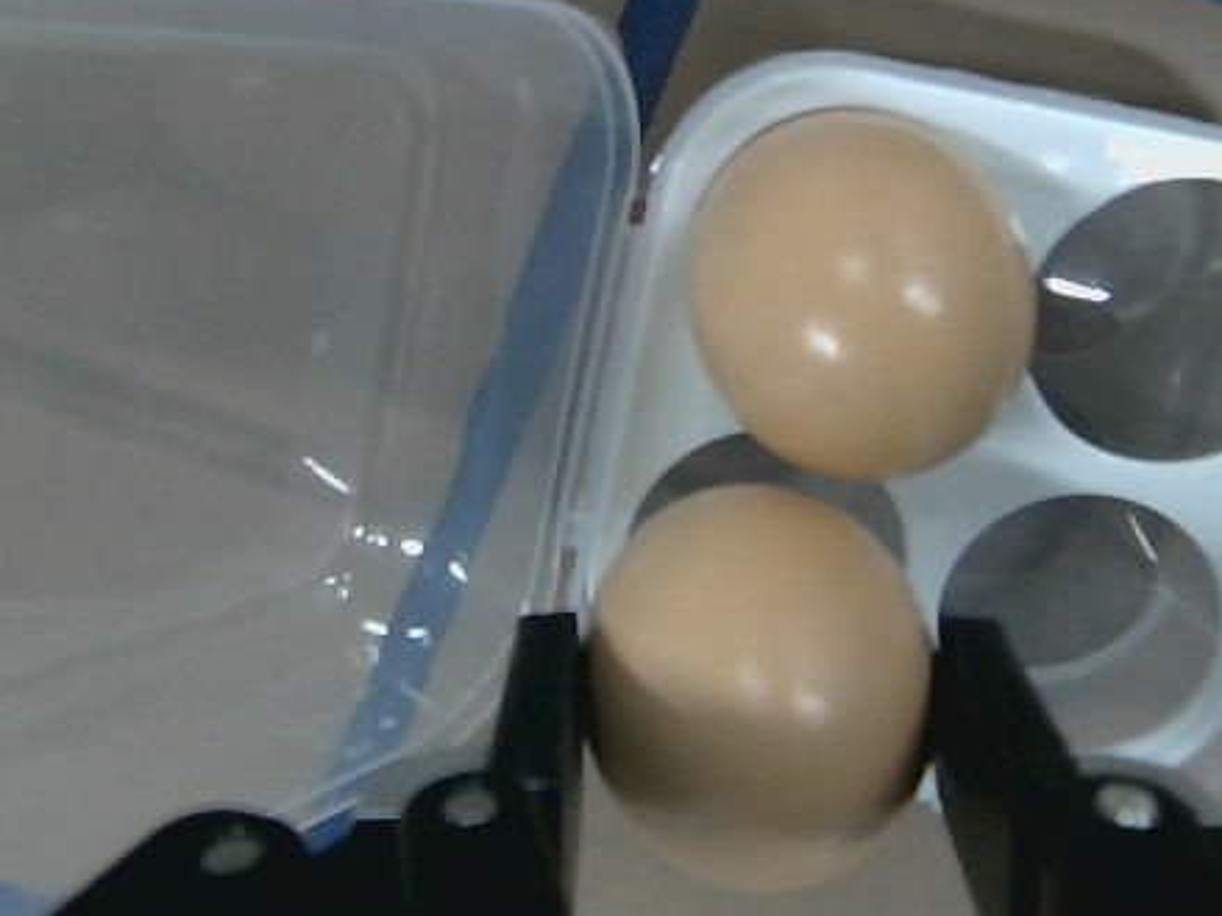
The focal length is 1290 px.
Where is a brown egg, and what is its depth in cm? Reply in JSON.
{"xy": [761, 689], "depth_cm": 13.6}
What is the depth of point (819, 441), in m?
0.155
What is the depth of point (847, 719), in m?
0.136
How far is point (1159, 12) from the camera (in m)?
0.191
